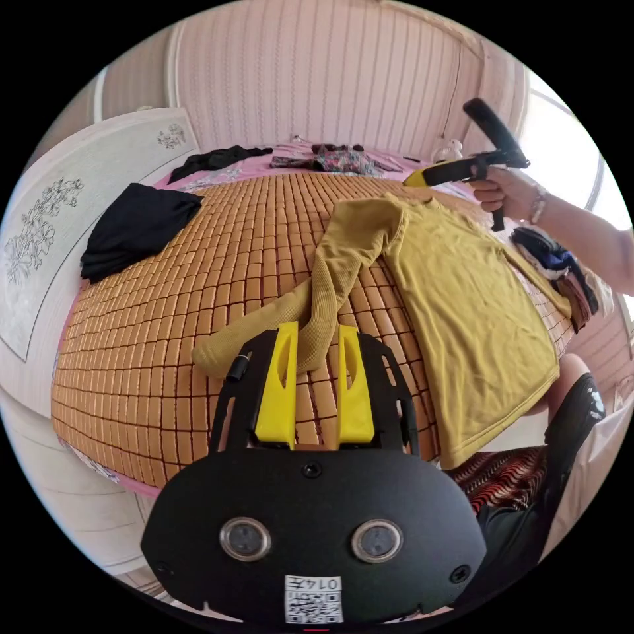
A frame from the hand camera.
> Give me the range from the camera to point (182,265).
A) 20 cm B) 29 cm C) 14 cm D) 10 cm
B
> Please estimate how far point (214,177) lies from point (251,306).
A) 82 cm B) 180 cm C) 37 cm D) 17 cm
A
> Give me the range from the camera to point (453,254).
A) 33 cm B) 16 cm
A
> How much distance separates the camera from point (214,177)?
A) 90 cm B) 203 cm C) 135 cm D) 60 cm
D
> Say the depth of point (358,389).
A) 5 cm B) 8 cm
B
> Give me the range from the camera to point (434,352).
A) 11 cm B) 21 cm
B
